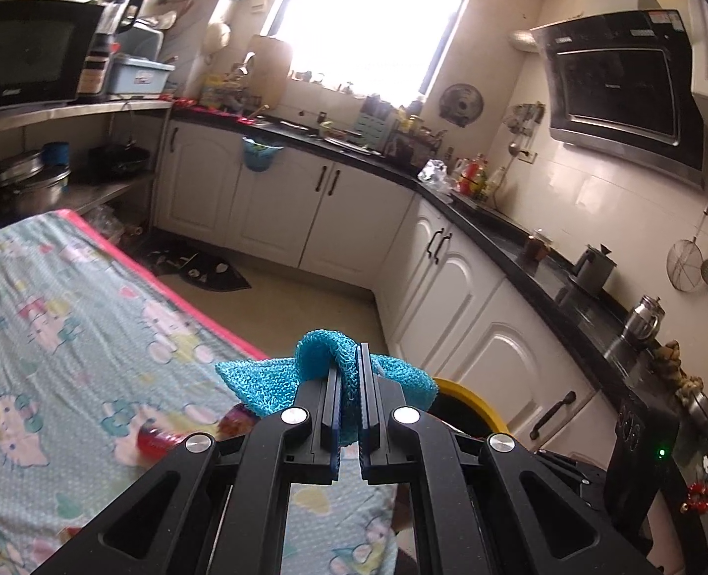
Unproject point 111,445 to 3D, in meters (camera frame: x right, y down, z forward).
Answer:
(-0.224, 0.149, 0.188)

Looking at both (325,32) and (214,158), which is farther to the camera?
(325,32)

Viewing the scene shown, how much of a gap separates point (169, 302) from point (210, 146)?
112.8cm

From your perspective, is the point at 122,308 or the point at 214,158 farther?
the point at 214,158

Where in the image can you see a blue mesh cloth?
[257, 381]

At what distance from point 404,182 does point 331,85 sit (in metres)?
0.877

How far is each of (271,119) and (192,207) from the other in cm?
70.9

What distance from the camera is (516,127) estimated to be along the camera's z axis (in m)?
1.510

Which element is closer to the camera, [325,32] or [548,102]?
[548,102]

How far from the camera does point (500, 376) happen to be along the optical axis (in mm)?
618

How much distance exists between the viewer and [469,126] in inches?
67.35

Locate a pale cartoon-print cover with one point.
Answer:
(74,327)

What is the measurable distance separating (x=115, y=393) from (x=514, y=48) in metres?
2.568

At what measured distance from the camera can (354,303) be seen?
1.659 meters

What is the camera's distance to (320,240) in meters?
1.498

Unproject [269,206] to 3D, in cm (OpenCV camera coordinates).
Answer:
(-40.1, -38.4, 137.7)

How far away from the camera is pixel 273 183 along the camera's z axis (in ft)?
4.325

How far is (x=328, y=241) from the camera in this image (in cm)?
150.5

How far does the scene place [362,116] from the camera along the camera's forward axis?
1653 millimetres
